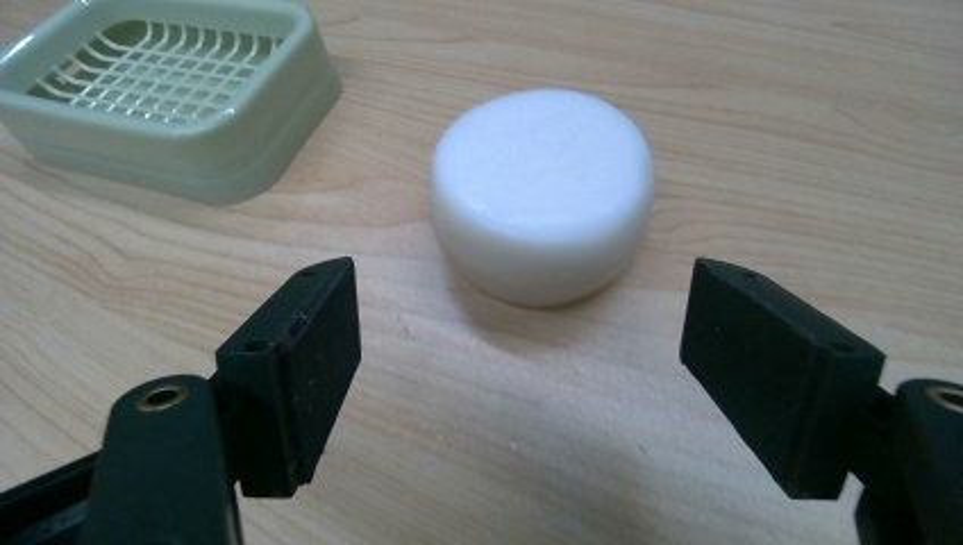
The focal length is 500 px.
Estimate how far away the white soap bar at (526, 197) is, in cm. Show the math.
Real size ~ 6.0 cm
Opposite edges: (432, 197), (650, 197)
Apparent size = 650 - 432 = 218 px
Distance from the camera = focal length * real size / apparent size = 500 * 6.0 / 218 = 13.8 cm
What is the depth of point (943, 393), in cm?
6.1
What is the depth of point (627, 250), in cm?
13.8
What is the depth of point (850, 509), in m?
0.114
